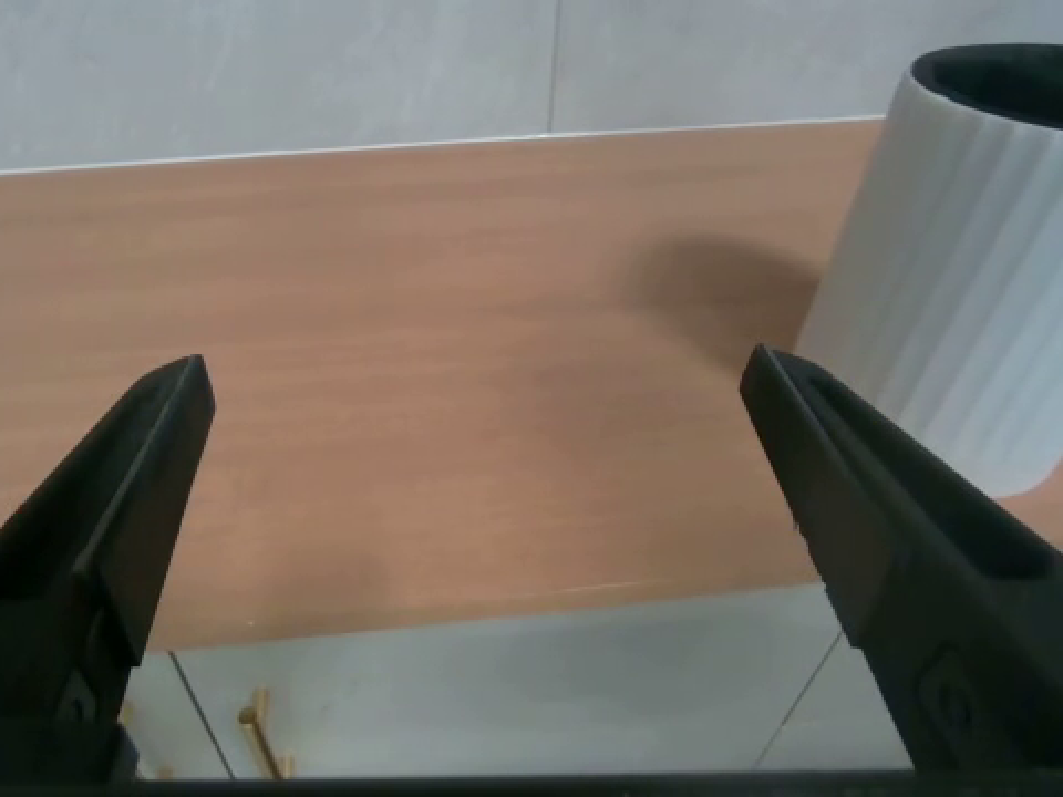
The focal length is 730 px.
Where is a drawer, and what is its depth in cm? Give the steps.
Position in the image: (647, 687)
Endpoints: (215, 736), (810, 674)
Span in the image = √((810 - 215)² + (736 - 674)²) = 598 px
Real span ≈ 38.3 cm
Depth = focal length · real span / span in the image = 730 · 38.3 / 598 = 46.8 cm
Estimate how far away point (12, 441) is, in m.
0.446
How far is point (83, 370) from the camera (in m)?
0.500
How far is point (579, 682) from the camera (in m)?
0.431
